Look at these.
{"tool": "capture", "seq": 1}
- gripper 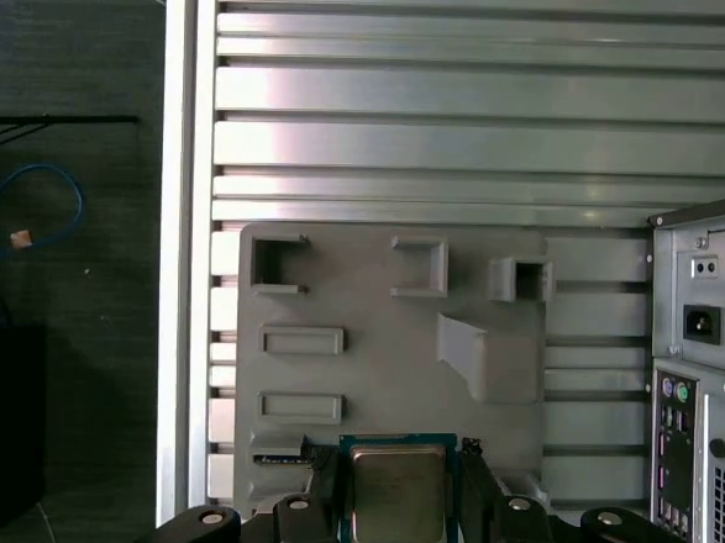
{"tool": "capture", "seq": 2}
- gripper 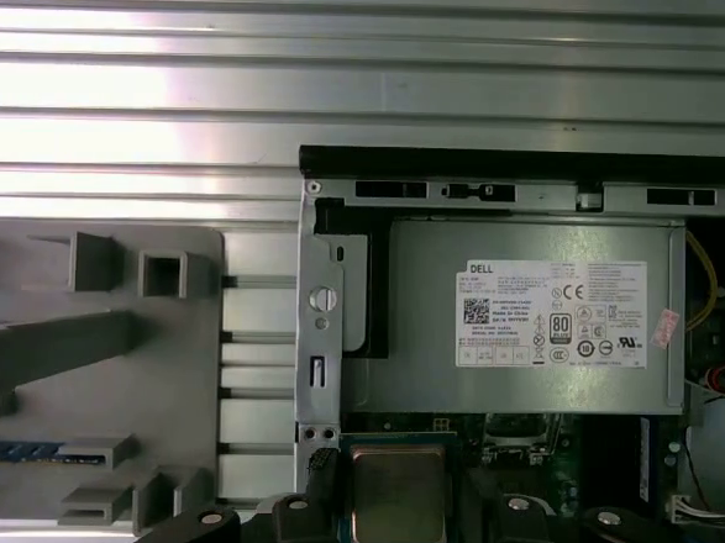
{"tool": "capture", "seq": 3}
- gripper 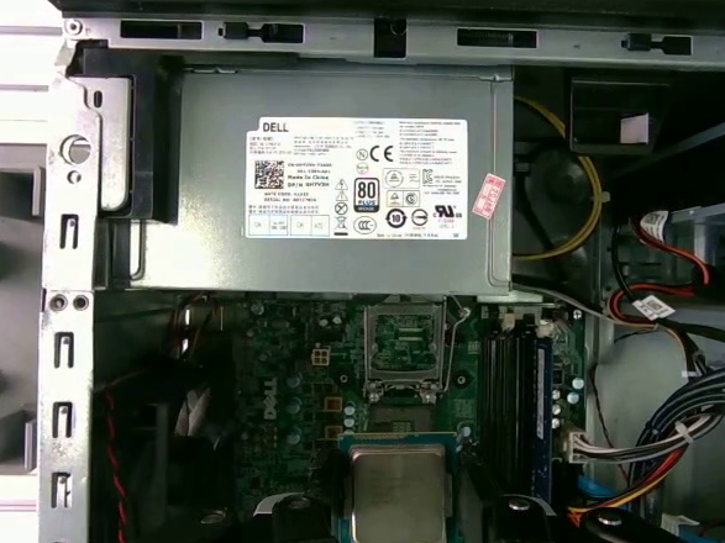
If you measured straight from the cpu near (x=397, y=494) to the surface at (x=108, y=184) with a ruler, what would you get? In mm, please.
~136 mm

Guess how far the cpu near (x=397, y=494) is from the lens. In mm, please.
~152 mm

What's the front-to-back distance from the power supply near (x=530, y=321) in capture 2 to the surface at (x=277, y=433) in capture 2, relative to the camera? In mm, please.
~156 mm

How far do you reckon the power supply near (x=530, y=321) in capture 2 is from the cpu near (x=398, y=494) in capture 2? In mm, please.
~87 mm

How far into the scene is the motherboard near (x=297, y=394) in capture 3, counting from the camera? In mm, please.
~311 mm

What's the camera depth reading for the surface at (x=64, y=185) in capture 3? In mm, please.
~158 mm

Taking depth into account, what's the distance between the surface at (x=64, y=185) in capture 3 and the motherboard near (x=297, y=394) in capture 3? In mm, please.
~194 mm

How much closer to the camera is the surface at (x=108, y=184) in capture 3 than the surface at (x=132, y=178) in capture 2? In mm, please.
194 mm

